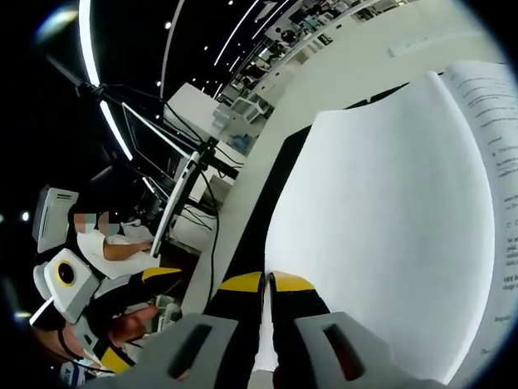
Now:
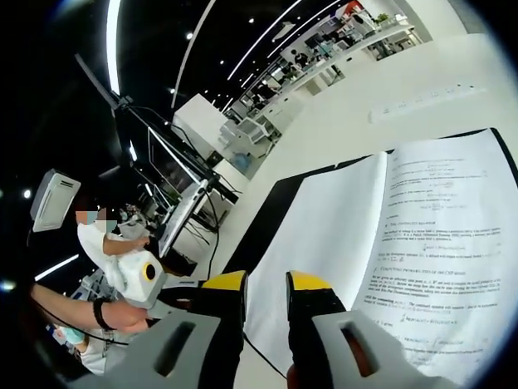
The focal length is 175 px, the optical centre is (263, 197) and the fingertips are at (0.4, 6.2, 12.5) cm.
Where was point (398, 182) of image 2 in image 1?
[474, 98]
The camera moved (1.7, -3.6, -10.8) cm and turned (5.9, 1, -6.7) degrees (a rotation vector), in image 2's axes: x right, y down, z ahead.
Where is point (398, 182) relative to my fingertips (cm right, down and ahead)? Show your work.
In image 1: (474, 98)
Lens distortion: too large to triangulate
Depth ≈ 15.7 cm
Right of the camera ≈ 15.4 cm
Down from the camera ≈ -1.7 cm
From the fingertips = (right, down, depth) - fingertips = (15.4, -1.7, 15.7) - (0.4, 6.2, 12.5) = (15.0, -7.9, 3.2) cm
Would the fingertips close on that exact spot? no
